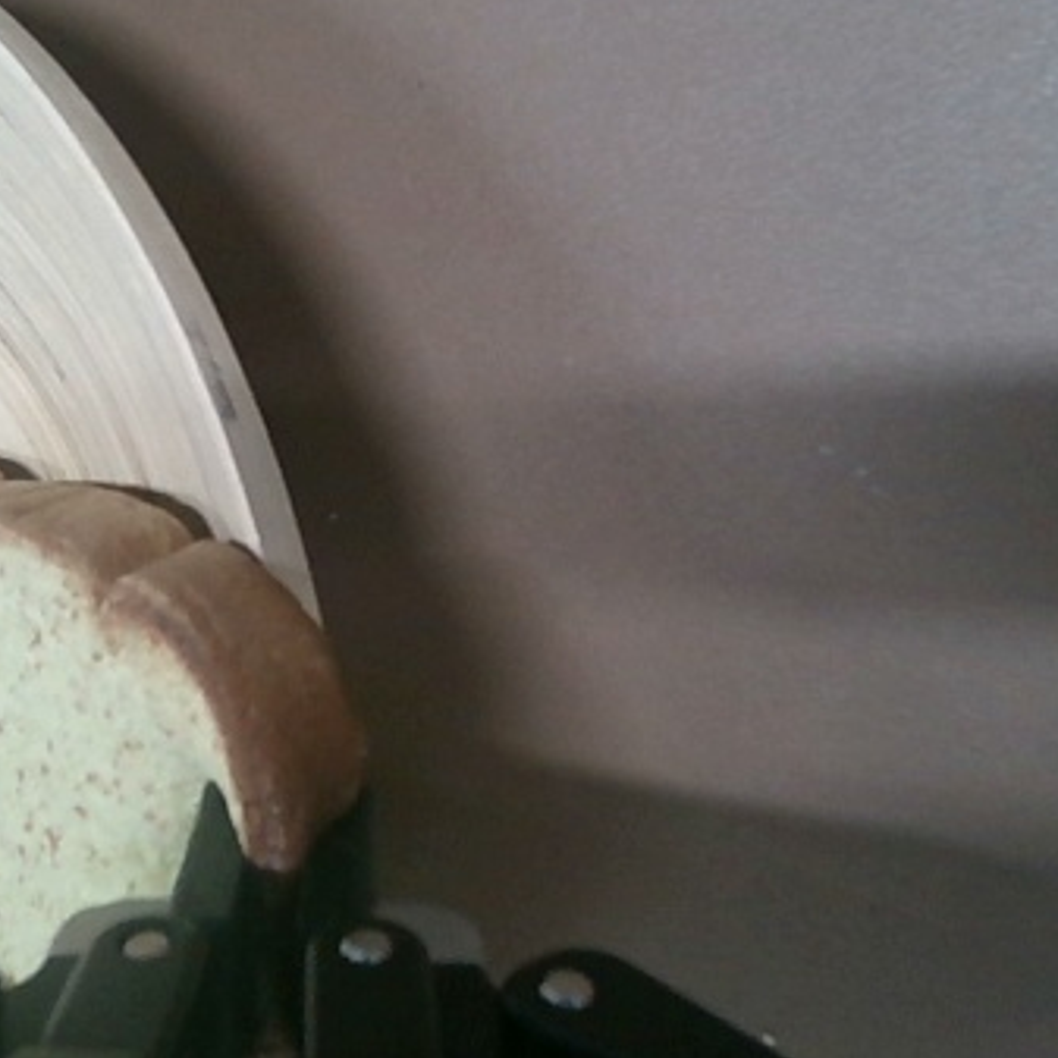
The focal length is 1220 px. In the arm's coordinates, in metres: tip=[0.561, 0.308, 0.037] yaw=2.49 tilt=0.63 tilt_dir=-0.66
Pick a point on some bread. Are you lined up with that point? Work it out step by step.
Bread: pixel (76, 667)
Going straight down, the gripper lands at: (450, 769)
Error right in the image ≈ -0.033 m
Error up in the image ≈ 0.024 m
Image right, in the arm's axes = (cos(yaw), sin(yaw)) = (cos(2.49), sin(2.49)) = (-0.795, 0.606)
Image up, in the arm's axes = (-sin(yaw), cos(yaw)) = (-0.606, -0.795)
Move = error right · image right + error up · image up = -0.033 · (-0.795, 0.606) + 0.024 · (-0.606, -0.795) = (0.012, -0.039) m
Target = tip + move = (0.561, 0.308) + (0.012, -0.039) = (0.573, 0.269) m
Distance to move = √(0.012² + (-0.039)²) = 0.041 m
Lined up (within 0.02 m)? 0.041 ≥ 0.02, so no
